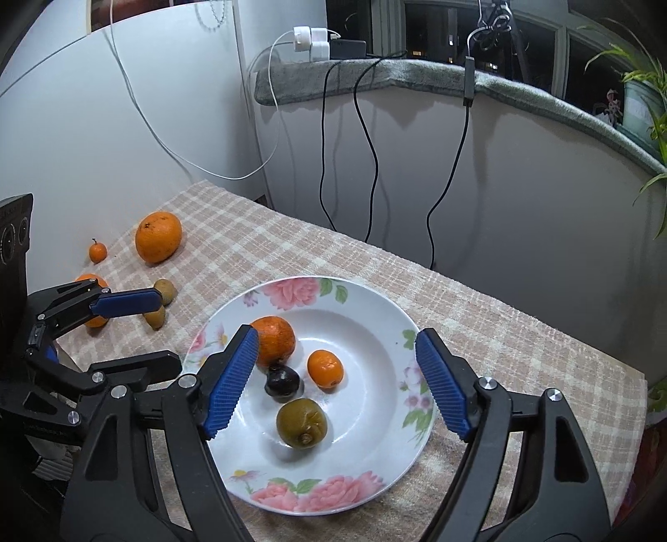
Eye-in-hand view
Say the depth of the spot at (181, 241).
Options: 537mm | 318mm
318mm
Which is nearer in depth, the spot at (359, 59) or the spot at (275, 343)?
Options: the spot at (359, 59) | the spot at (275, 343)
the spot at (275, 343)
camera to the spot at (497, 138) distance pls
Options: 67mm | 259mm | 509mm | 132mm
259mm
Which is the far one, the spot at (422, 128) or the spot at (452, 460)?
Options: the spot at (422, 128) | the spot at (452, 460)
the spot at (422, 128)
